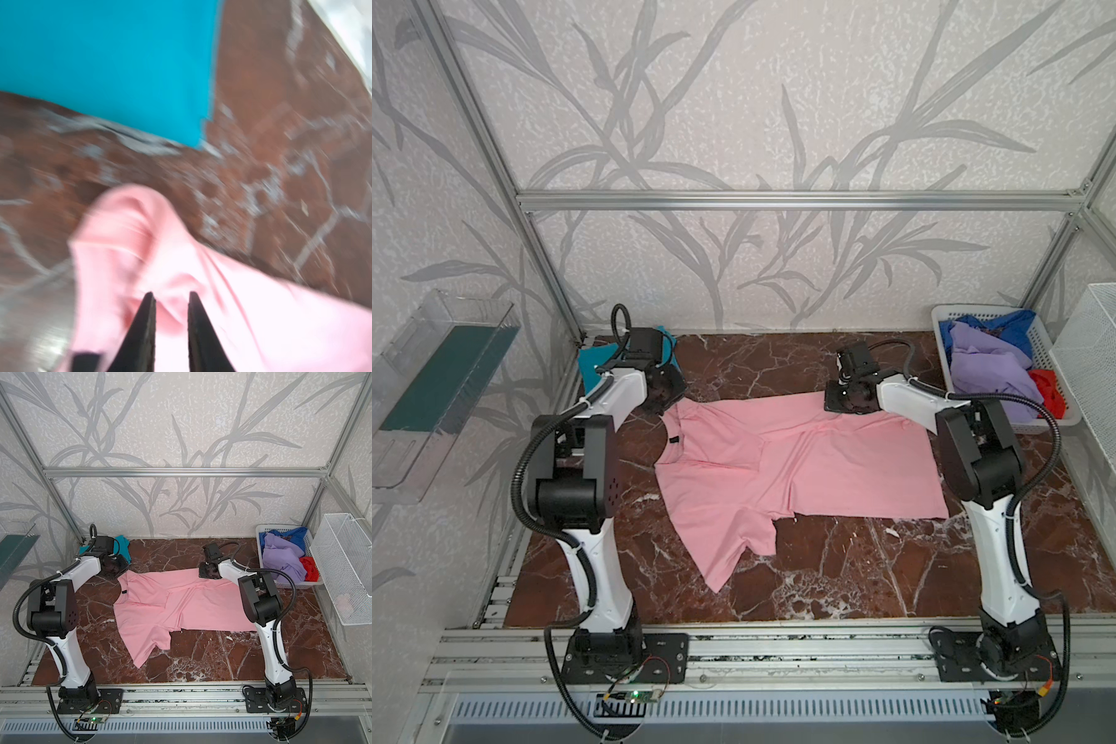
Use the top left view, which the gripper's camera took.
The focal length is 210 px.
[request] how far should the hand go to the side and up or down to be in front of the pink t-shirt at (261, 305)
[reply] right 0.085 m / down 0.093 m
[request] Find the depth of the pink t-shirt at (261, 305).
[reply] about 0.193 m
